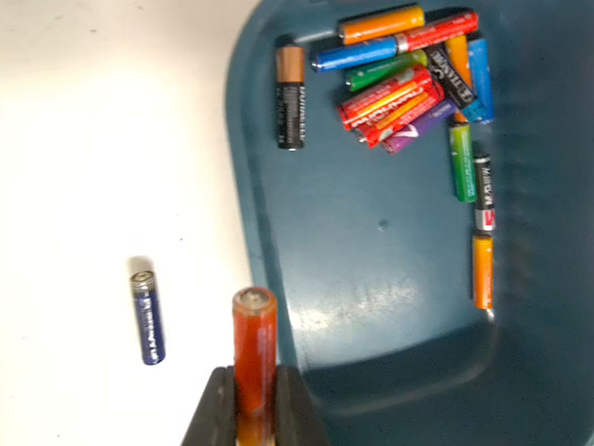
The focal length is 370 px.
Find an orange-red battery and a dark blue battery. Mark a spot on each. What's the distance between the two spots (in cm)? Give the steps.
Orange-red battery: at (254, 341), depth: about 8.2 cm
Dark blue battery: at (147, 318), depth: about 19.7 cm
Offset in the image plane: about 7.0 cm
Depth offset = 19.7 - 8.2 = 11.5 cm
Straight-line distance = sqrt(offset in the image plane^2 + depth offset^2) = sqrt(7.0^2 + 11.5^2) = 13.5 cm
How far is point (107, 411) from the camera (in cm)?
21.8
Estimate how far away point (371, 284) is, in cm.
22.3
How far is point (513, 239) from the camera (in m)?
0.214
